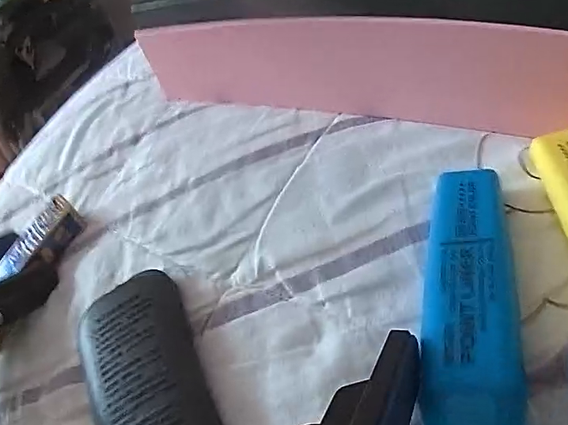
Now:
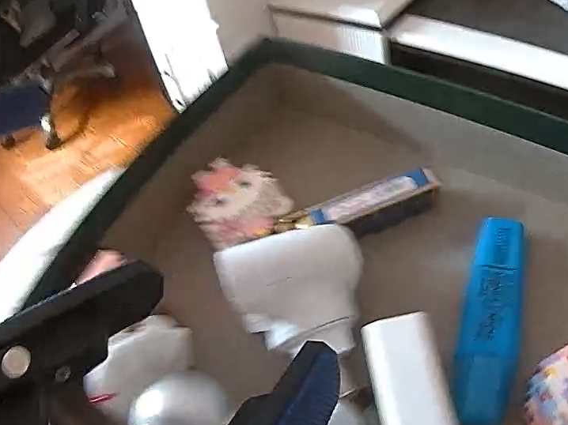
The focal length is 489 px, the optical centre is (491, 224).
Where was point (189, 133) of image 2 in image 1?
out of view
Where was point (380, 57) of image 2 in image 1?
hidden
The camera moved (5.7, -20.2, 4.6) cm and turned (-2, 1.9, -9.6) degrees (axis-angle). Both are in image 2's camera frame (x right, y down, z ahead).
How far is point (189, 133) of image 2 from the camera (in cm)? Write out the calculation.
In image 1: out of view, so can't triangulate
Depth ≈ 22.4 cm
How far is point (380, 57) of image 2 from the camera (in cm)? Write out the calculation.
In image 1: hidden, so can't triangulate
Depth ≈ 93.9 cm
